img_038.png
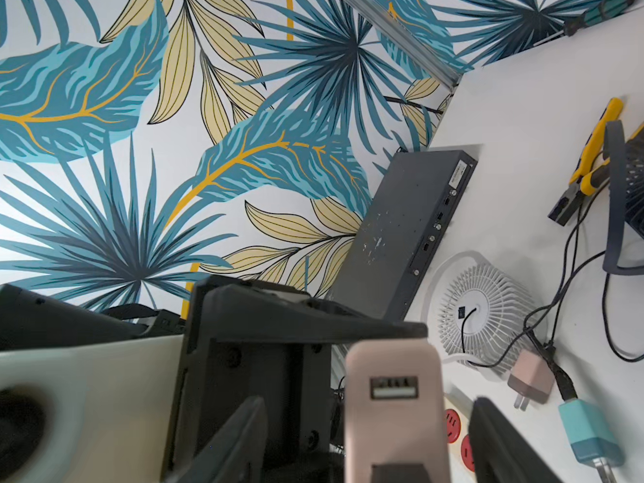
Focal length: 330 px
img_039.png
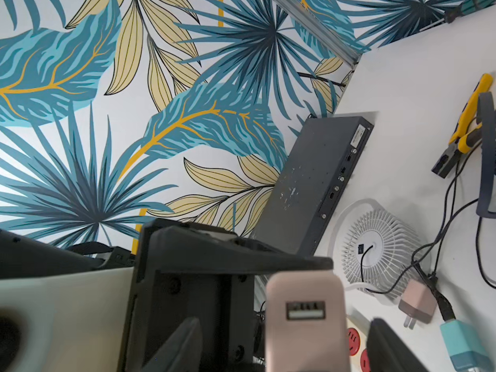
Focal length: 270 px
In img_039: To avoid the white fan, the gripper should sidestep left.
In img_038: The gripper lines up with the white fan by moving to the right.
